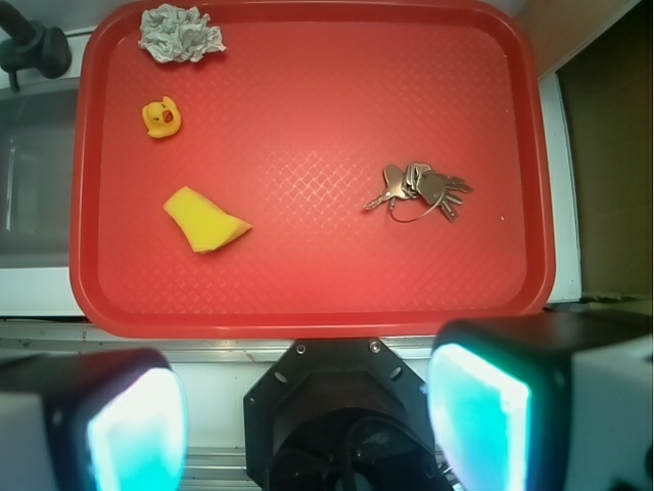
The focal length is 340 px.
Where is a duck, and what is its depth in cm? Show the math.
Position in the image: (161, 117)
Edges: (154, 102), (169, 136)
Apparent size = √((169 − 154)² + (136 − 102)²) = 37 px
Physical size ≈ 3.0 cm
Depth = focal length × physical size ÷ apparent size = 340 × 3.0 ÷ 37 = 27.6 cm
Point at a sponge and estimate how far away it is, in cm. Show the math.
Position in the image: (205, 219)
Edges: (166, 203), (228, 242)
Apparent size = √((228 − 166)² + (242 − 203)²) = 73 px
Physical size ≈ 5.8 cm
Depth = focal length × physical size ÷ apparent size = 340 × 5.8 ÷ 73 = 27.0 cm
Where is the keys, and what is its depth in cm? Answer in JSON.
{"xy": [419, 190], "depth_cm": 28.3}
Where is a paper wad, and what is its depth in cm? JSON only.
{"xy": [181, 34], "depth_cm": 26.3}
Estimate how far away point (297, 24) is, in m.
0.30
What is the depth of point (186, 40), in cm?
27.0
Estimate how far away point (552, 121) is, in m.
0.30
